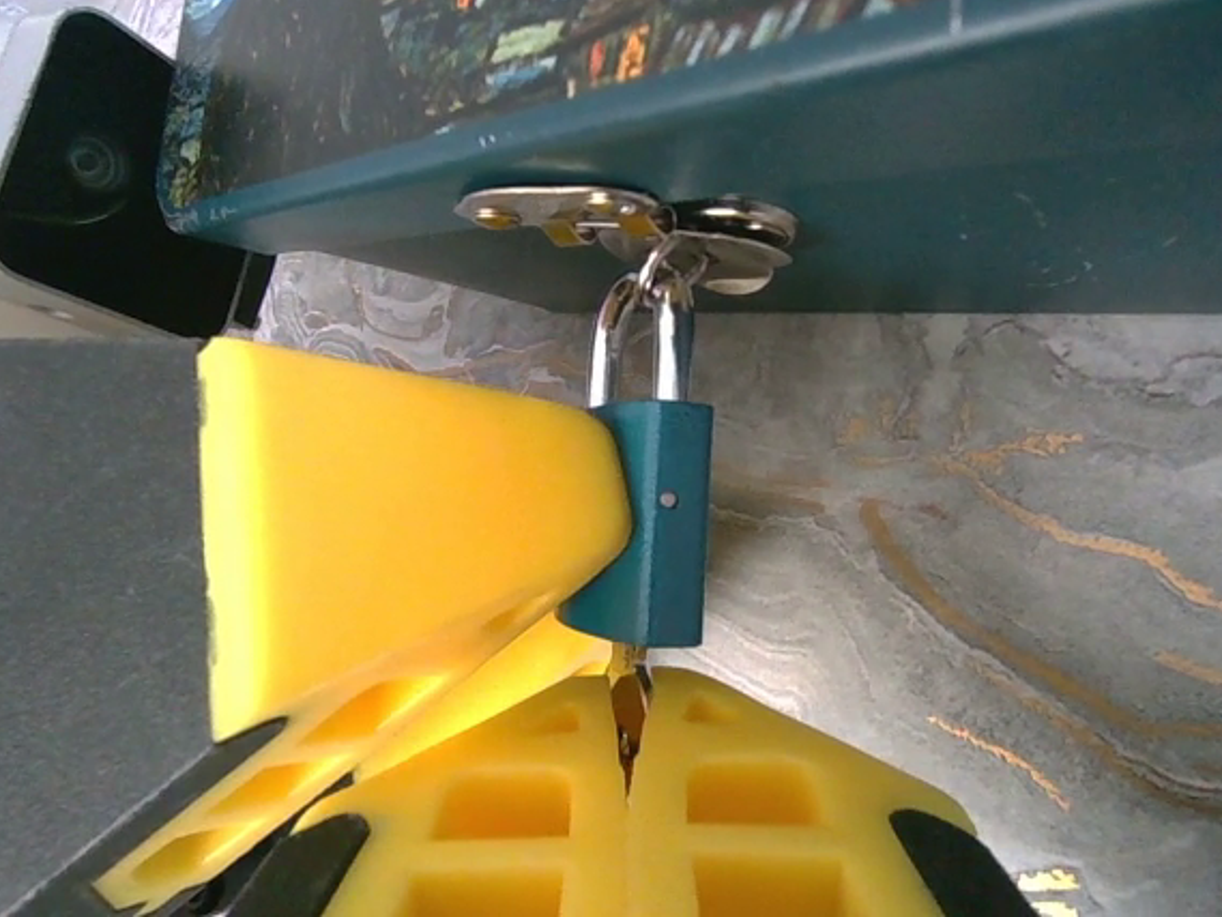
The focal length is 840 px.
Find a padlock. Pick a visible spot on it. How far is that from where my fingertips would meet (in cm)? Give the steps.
Where the fingertips would meet: pixel (626, 720), depth ≈ 9.3 cm
Padlock: pixel (645, 604), depth ≈ 7.9 cm
Ahead = object depth − fingertip depth = 7.9 − 9.3 = -1.4 cm
Right of the fingertips ≈ 0.2 cm
Down from the fingertips ≈ -1.6 cm
Straight-line distance = √(ahead² + right² + down²) = √((-1.4)² + 0.2² + (-1.6)²) = 2.1 cm
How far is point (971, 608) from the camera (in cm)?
10.8
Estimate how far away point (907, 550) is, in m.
0.115
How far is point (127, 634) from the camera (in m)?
0.063
